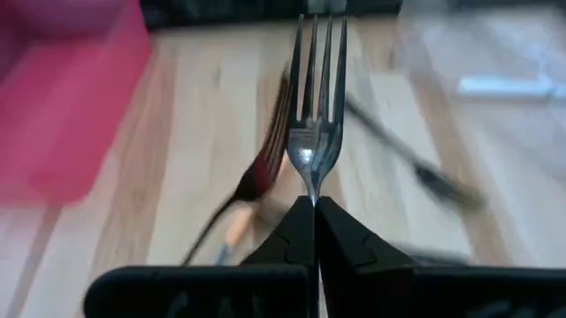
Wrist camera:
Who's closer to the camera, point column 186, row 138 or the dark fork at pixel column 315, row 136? dark fork at pixel column 315, row 136
